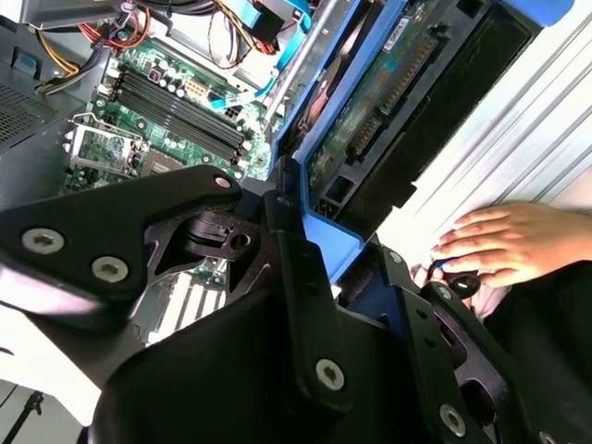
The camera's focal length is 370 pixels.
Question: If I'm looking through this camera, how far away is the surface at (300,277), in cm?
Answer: 8.4 centimetres

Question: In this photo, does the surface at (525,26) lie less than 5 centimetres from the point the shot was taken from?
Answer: no

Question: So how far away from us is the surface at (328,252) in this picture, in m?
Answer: 0.134 metres

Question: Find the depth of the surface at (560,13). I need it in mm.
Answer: 87 millimetres

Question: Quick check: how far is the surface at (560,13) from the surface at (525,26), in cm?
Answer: 0.8 centimetres

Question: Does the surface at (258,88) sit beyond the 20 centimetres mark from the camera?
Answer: yes

